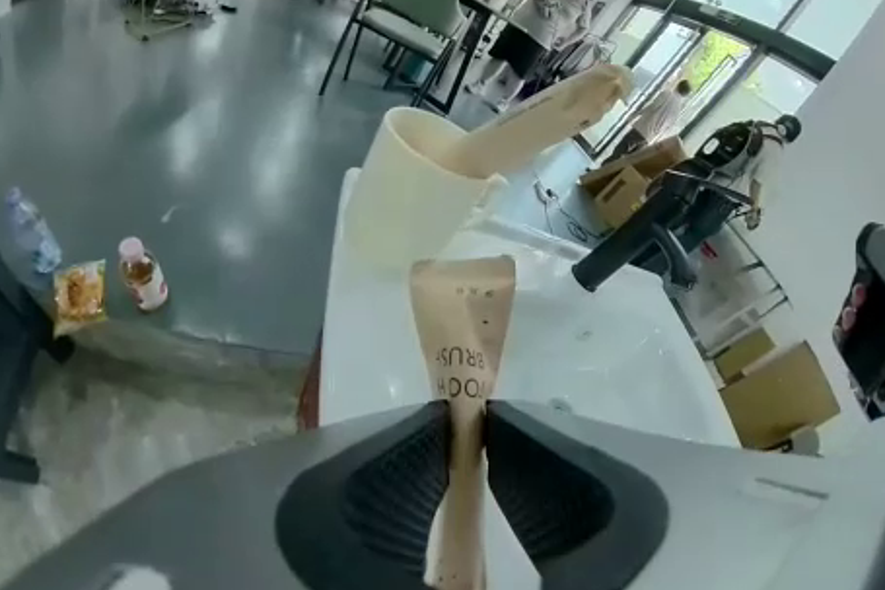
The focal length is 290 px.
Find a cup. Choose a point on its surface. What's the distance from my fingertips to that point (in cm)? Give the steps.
Where the fingertips would meet: pixel (483, 391), depth: about 11.0 cm
Cup: pixel (409, 205), depth: about 18.0 cm
Ahead = object depth - fingertip depth = 18.0 - 11.0 = 7.0 cm
Right of the fingertips: about -4.2 cm
Down from the fingertips: about -8.5 cm
Total distance = sqrt(ahead^2 + right^2 + down^2) = sqrt(7.0^2 + (-4.2)^2 + (-8.5)^2) = 11.8 cm
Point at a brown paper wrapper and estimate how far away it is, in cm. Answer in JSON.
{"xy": [463, 376], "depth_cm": 9.7}
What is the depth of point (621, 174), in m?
2.351
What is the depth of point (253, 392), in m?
0.541
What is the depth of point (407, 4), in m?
0.958
